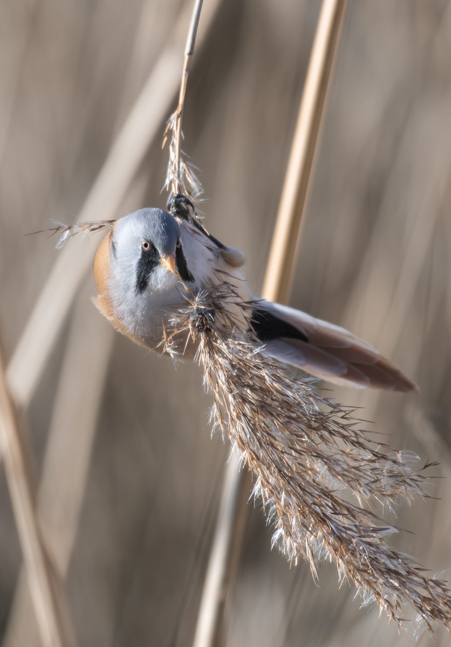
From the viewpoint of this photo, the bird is 0.296 m away.
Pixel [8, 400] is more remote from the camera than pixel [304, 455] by 0.082 m.
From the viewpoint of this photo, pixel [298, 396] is 0.237 m away.
